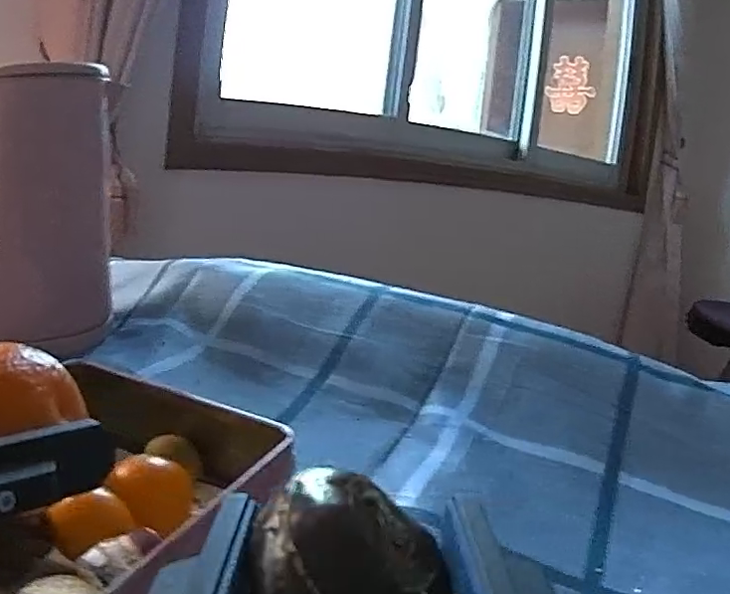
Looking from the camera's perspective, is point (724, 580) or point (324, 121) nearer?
point (724, 580)

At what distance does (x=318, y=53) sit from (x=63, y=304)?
1.181m

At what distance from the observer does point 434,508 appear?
293 mm

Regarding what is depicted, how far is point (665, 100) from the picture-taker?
214.0 cm

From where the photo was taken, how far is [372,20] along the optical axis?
4.917 ft

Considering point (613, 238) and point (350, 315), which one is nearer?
point (350, 315)

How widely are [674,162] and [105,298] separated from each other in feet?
7.651

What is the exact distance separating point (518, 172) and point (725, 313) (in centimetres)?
92.4

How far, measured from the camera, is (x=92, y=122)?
0.430m

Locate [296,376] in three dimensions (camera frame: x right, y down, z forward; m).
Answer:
(-0.048, 0.056, 0.427)

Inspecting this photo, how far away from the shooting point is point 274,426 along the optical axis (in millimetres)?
276

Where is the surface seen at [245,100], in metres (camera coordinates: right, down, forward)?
(-0.266, -0.446, 1.310)

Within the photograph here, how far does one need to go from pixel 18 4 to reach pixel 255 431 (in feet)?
3.479

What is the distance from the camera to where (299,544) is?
0.307 ft

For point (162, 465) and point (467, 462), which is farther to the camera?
point (467, 462)

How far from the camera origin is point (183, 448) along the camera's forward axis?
0.954 feet

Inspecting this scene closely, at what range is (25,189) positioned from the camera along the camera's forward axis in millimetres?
404

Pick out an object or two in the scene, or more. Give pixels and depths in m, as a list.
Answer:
- dark fruit [350,562]: 0.093 m
